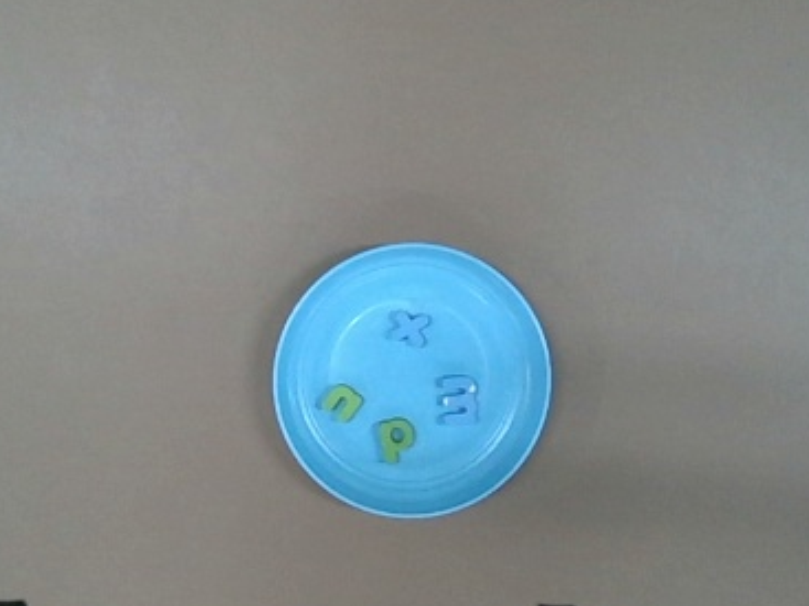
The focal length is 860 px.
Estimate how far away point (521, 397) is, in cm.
63.4
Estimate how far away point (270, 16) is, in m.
0.618
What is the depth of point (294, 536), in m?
0.653
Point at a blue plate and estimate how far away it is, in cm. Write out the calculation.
Location: (413, 375)
Endpoints: (274, 380), (549, 380)
Span in the image = 549 - 274 = 275 px
Actual span ≈ 20.1 cm
Depth = focal length × actual span / span in the image = 860 × 20.1 / 275 = 62.9 cm
